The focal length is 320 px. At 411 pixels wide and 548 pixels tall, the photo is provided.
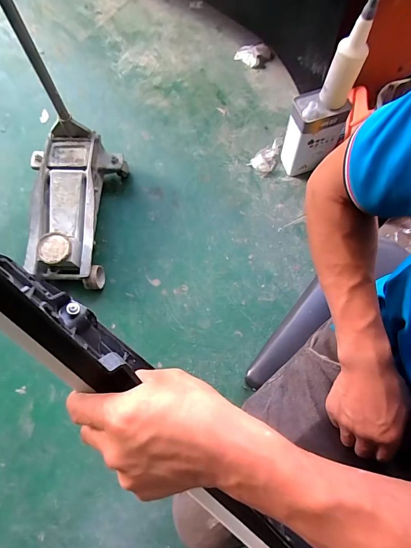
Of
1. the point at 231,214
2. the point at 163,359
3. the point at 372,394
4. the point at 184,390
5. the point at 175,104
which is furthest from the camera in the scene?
the point at 175,104

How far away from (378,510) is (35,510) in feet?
3.524

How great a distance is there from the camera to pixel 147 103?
1.386 metres

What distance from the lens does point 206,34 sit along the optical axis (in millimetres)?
1473

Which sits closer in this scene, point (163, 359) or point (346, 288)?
point (346, 288)

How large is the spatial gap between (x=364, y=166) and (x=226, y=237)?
88.4cm

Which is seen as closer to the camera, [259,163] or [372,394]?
[372,394]

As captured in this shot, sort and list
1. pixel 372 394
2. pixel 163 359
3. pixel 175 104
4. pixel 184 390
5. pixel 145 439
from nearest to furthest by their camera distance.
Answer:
pixel 145 439, pixel 184 390, pixel 372 394, pixel 163 359, pixel 175 104

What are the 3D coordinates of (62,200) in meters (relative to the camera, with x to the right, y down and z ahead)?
(-0.471, -0.238, 1.116)

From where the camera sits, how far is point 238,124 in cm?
133.0

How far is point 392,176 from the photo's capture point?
10.90 inches

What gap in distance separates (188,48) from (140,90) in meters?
0.285

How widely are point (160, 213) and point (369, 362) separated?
100.5cm

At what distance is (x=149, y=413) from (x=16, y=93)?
160.5cm

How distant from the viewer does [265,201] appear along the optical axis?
1.204 meters

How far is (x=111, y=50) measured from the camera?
1.484m

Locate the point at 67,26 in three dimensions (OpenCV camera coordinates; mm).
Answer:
(-600, -1084, 1541)

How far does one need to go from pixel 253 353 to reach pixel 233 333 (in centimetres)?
9.2

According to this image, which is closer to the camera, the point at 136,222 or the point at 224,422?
the point at 224,422

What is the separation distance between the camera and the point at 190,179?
49.16 inches

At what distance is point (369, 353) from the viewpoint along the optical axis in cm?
33.9

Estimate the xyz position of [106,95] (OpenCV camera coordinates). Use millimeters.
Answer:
(-391, -712, 1371)

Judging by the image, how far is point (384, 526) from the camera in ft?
0.586
